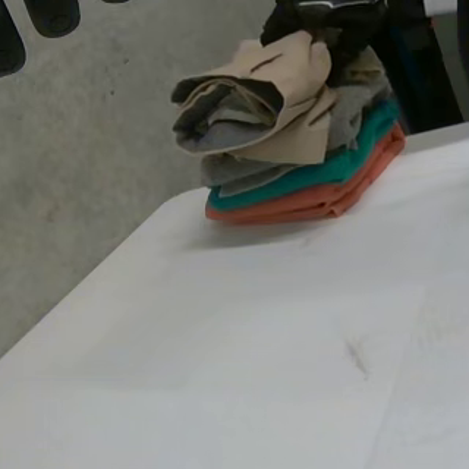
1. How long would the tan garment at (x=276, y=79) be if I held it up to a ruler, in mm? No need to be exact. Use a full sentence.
Judging from the image, the tan garment at (x=276, y=79) is about 181 mm long.
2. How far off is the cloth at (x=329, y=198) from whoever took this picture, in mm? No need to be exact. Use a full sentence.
The picture puts the cloth at (x=329, y=198) at a depth of 638 mm.
